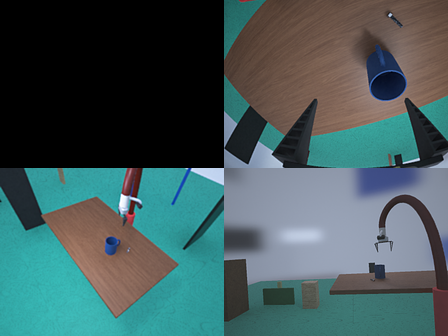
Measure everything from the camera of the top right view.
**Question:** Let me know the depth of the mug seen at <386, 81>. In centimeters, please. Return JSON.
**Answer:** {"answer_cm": 33.7}

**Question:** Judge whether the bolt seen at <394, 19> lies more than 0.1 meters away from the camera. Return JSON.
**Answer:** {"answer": true}

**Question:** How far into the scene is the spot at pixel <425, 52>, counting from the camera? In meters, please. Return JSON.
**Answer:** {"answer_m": 0.295}

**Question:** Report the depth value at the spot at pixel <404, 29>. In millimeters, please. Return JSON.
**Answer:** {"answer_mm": 271}

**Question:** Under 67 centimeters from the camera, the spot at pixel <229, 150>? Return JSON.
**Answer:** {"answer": false}

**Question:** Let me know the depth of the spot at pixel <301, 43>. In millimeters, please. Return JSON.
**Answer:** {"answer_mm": 342}

